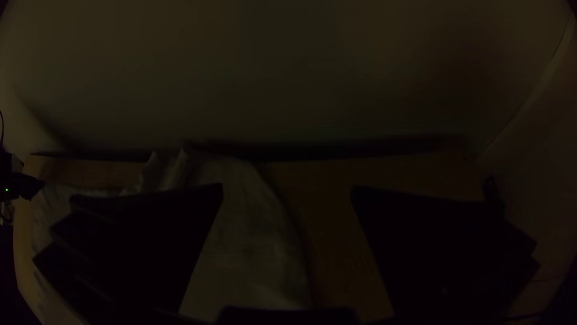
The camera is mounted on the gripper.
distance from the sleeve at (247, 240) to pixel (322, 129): 0.160 m
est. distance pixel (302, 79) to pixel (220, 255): 0.202 m
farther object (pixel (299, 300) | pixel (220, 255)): Pixel (220, 255)
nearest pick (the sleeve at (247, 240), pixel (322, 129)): The sleeve at (247, 240)
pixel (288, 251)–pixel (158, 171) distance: 0.194 m
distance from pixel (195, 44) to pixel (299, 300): 0.265 m
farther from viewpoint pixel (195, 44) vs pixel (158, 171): Pixel (158, 171)
